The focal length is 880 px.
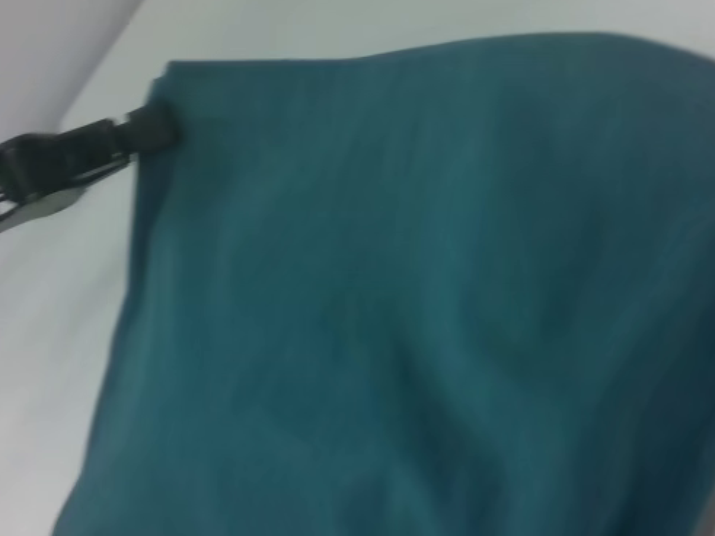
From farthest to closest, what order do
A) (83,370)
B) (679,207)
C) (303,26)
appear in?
(303,26)
(83,370)
(679,207)

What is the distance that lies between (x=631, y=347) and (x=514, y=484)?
55mm

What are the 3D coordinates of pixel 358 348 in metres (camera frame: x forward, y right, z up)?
(0.350, 0.001, -0.032)

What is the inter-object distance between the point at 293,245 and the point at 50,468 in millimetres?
198

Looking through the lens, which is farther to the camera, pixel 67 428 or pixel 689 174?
pixel 67 428

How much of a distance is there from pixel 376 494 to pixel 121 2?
769 mm

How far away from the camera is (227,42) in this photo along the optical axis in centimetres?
69.6

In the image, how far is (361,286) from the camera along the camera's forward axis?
36.9 cm

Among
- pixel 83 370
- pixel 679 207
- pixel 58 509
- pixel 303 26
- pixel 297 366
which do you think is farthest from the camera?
pixel 303 26

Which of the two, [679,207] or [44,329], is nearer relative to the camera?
[679,207]

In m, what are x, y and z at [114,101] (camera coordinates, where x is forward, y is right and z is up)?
(0.791, -0.218, 0.150)

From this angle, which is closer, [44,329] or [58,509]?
[58,509]

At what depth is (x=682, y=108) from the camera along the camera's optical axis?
32.4 centimetres

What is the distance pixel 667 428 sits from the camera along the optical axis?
0.25 m

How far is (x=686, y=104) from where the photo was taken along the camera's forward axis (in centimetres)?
32.3

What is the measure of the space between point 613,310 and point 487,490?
70 millimetres

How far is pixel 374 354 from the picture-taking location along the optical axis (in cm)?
34.2

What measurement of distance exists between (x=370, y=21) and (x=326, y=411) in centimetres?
30.4

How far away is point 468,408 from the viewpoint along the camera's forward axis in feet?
0.98

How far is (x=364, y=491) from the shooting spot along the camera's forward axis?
30.2cm

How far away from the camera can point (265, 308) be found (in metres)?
0.39

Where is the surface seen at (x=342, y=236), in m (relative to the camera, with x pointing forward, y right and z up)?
(0.389, -0.006, 0.014)

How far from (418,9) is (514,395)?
308 millimetres
